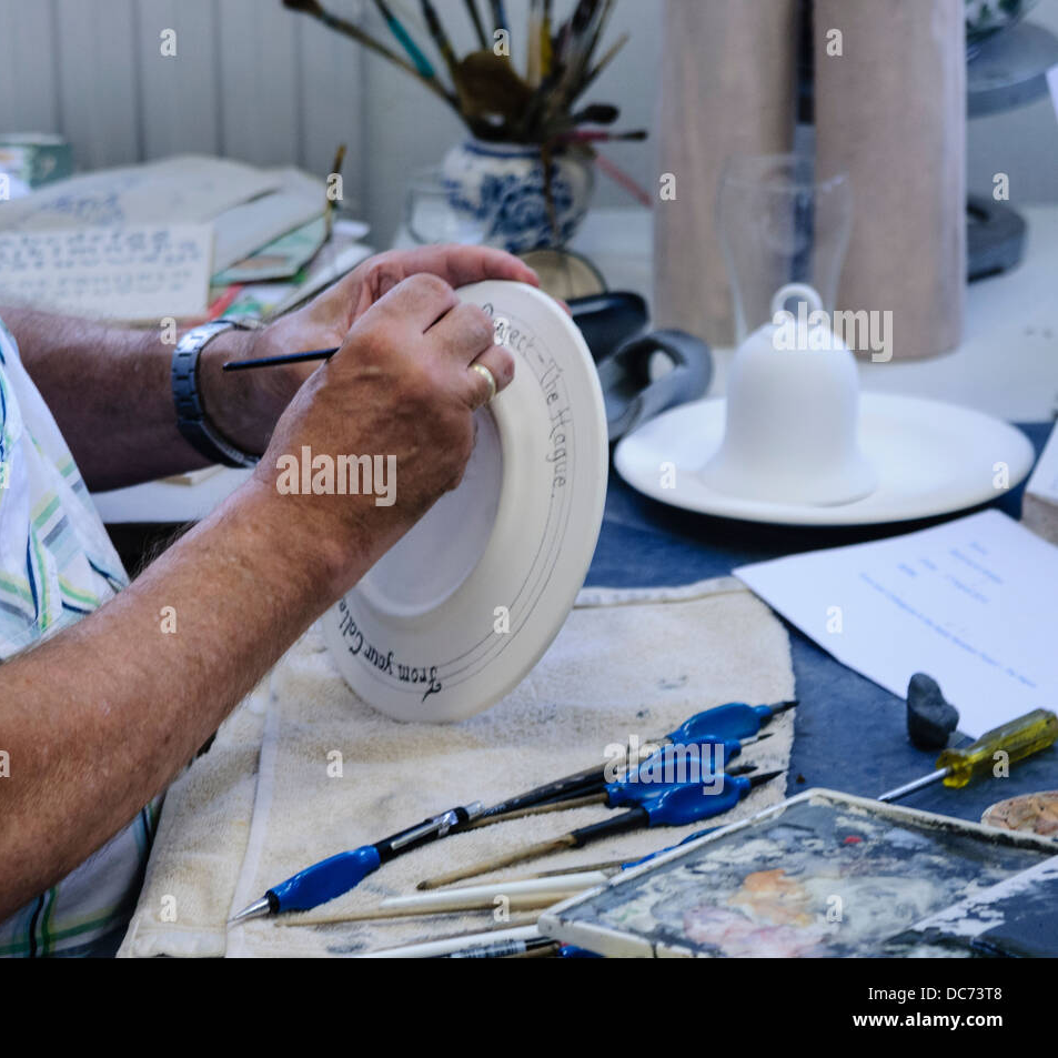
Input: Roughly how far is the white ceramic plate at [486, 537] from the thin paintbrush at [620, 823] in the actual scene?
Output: approx. 16.3 centimetres
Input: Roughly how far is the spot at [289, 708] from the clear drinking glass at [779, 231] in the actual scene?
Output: approx. 53.6 centimetres
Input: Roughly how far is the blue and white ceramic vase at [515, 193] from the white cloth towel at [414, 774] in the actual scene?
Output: approx. 65.8 centimetres
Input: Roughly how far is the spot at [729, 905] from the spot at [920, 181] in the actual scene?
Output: approx. 70.6 centimetres
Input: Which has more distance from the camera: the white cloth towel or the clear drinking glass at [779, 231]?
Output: the clear drinking glass
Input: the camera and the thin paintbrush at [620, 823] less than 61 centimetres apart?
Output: no
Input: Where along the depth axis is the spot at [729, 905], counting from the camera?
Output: approx. 82.1 centimetres
